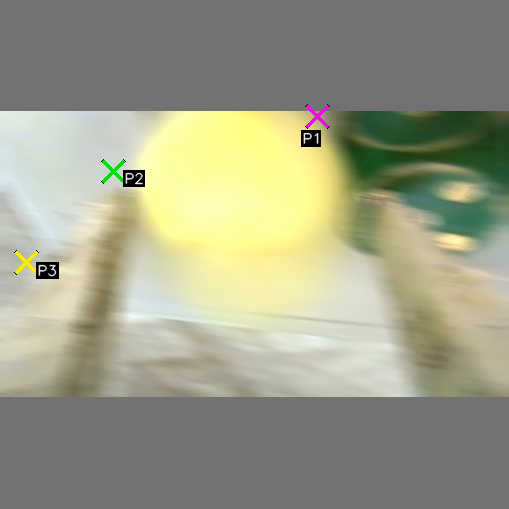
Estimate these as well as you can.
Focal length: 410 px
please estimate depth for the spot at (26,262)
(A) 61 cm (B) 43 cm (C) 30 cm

(C) 30 cm

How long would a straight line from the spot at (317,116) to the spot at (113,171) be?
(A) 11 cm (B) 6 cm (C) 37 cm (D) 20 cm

(A) 11 cm

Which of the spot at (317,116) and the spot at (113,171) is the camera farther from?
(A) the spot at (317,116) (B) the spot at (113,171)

(B) the spot at (113,171)

